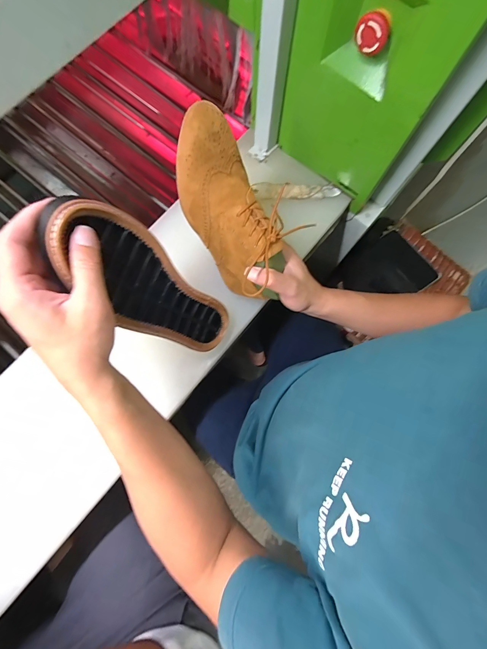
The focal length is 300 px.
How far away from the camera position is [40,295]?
0.766ft

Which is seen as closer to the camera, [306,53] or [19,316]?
[19,316]

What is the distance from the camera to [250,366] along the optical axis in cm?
113.9

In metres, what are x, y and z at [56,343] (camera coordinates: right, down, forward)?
(-0.150, 0.015, 0.240)

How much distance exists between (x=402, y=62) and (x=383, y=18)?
0.047 m

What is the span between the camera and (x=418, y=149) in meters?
0.462

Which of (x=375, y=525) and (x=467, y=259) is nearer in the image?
(x=375, y=525)

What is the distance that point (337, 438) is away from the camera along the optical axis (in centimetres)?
29.3

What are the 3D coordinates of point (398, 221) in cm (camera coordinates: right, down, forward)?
(41.1, -27.5, 79.7)

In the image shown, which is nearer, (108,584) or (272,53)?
(272,53)

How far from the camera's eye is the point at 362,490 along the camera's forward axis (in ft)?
0.776

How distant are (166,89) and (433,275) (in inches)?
31.38

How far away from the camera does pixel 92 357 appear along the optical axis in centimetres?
25.1

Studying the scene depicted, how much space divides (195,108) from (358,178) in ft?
1.040

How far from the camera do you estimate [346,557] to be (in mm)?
219

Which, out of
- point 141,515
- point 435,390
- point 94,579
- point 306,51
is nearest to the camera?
point 435,390

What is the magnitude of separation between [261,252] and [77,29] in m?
0.272

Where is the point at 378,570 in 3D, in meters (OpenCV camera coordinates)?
(0.088, 0.161, 0.196)

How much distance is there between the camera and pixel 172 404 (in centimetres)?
47.3

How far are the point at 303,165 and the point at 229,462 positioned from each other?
577 millimetres

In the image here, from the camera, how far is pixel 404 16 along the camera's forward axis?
1.016ft

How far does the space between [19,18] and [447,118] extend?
1.596ft

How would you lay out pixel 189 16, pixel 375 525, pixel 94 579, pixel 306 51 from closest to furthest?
pixel 375 525 < pixel 306 51 < pixel 189 16 < pixel 94 579
